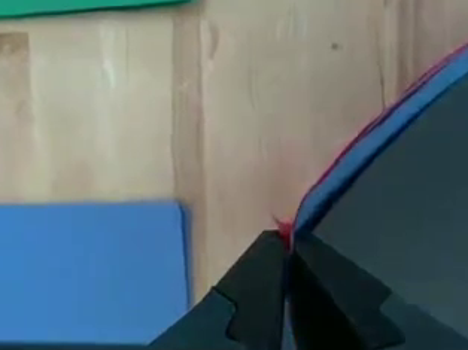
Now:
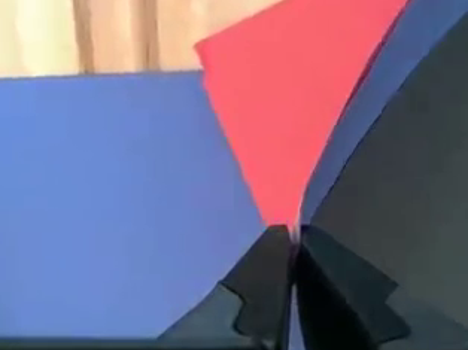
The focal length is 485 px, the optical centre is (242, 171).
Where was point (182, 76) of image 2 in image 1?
[19, 211]
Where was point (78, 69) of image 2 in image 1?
out of view
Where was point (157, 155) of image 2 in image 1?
out of view
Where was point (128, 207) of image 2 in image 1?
out of view
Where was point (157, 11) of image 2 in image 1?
out of view
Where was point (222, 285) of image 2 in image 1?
on the gripper
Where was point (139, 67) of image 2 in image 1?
out of view
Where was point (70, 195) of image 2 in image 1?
out of view
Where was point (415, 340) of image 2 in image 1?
on the gripper
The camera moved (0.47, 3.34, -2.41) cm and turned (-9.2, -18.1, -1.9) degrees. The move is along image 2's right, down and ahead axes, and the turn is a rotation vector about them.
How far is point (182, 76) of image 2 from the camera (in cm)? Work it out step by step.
Same point in image 1: (19, 211)
Lens distortion: small
Corrected for the turn = (19, 211) rotated by (9.2, 18.1, 1.9) degrees = (186, 128)
Parallax in y = 128 - 76 = 52 px
Pixels from centre = 128 - 171 = -43 px
Depth = (focal length * move down - pixels from centre * move ahead) / parallax = (485 * 3.34 - (-43) * (-2.41)) / 52 = (1619.9 - 103.63) / 52 = 1516.27 / 52 = 29.2 cm
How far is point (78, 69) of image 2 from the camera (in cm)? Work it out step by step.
Same point in image 1: out of view, so can't triangulate
Estimated depth ≈ 31.6 cm
